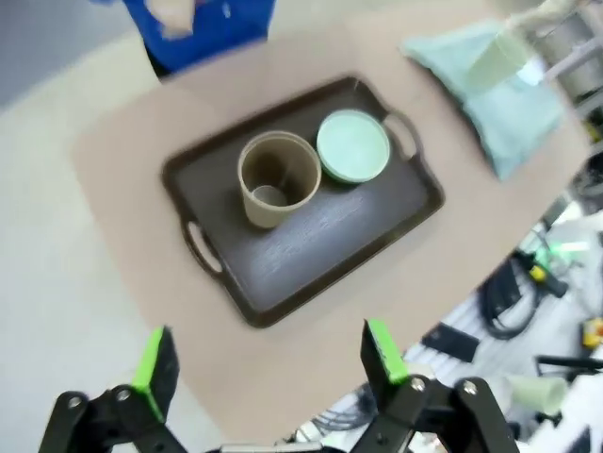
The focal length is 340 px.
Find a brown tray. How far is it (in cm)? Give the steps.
Location: (275, 269)
Edge pixels: (256, 115), (352, 269)
Size in the image = √((352 − 256)² + (269 − 115)²) = 181 px
True size ≈ 28.2 cm
Depth = focal length × true size / size in the image = 340 × 28.2 / 181 = 53.0 cm
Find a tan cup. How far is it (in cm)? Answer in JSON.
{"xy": [279, 174], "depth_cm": 46.3}
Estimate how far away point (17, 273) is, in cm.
80.7
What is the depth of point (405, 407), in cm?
8.1
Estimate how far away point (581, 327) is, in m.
0.77
